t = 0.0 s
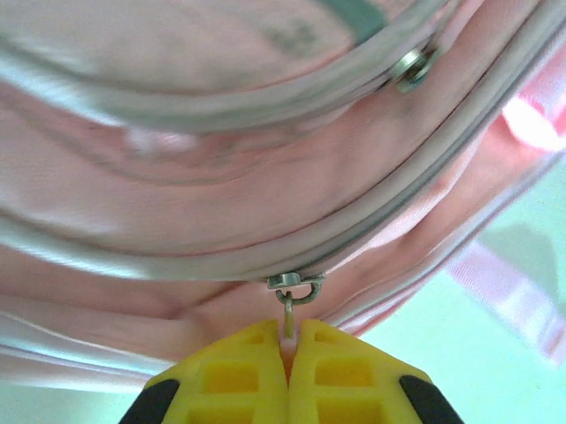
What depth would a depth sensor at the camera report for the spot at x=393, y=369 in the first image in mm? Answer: 66 mm or so.
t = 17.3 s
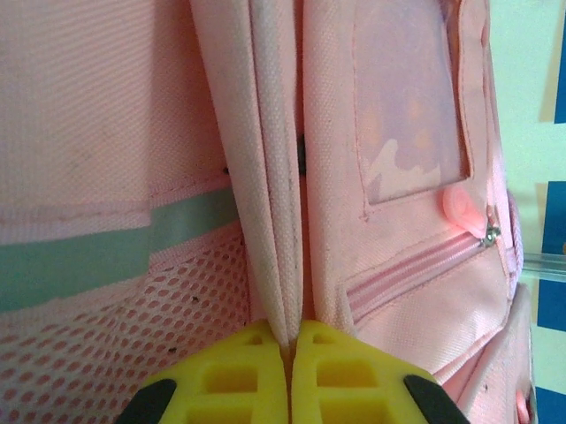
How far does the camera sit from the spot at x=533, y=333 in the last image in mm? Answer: It's roughly 669 mm from the lens.
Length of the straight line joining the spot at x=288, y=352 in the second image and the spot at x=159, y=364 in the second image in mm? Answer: Around 38 mm, point to point.
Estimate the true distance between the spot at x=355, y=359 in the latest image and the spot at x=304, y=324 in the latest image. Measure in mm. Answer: Around 19 mm, point to point.
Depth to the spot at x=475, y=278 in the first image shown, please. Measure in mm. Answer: 186 mm or so.
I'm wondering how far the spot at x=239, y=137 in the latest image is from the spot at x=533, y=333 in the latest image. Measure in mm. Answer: Best guess: 813 mm.
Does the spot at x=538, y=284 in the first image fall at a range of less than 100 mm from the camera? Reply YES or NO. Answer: NO
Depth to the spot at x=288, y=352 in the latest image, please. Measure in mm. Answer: Looks like 76 mm.
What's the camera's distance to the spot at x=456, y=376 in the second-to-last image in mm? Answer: It's roughly 181 mm from the lens.
